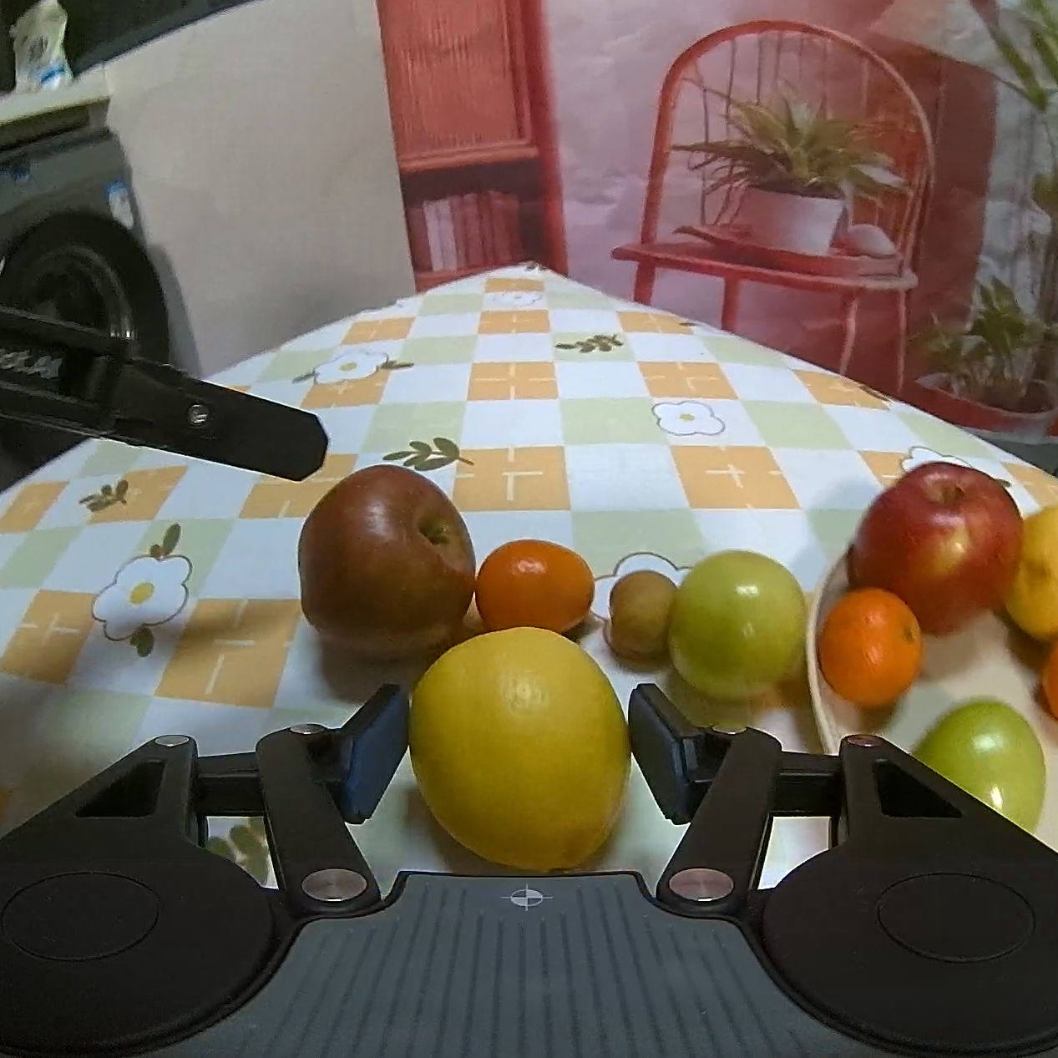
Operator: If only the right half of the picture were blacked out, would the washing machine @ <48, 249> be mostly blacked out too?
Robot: no
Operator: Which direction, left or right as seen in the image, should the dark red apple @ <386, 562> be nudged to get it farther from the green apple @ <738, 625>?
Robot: left
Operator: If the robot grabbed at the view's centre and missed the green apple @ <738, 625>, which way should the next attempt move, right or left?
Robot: right
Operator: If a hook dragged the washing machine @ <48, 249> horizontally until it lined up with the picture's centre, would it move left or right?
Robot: right
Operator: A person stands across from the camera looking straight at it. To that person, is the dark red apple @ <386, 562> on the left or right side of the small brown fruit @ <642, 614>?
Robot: right
